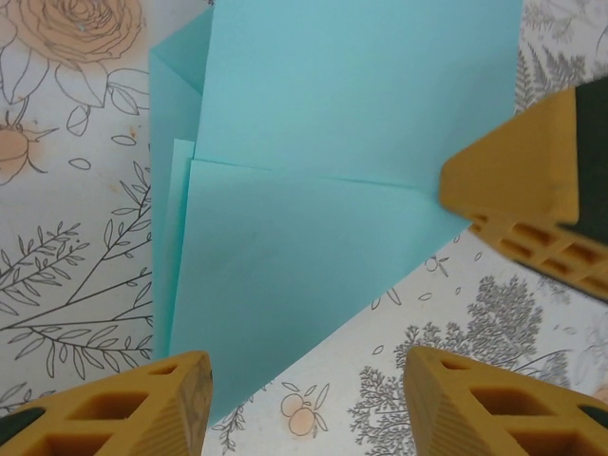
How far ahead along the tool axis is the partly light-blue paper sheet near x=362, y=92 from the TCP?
Still 5.1 cm.
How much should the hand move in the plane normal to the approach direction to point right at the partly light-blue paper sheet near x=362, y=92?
You'd move 1.7 cm right and 6.0 cm up.
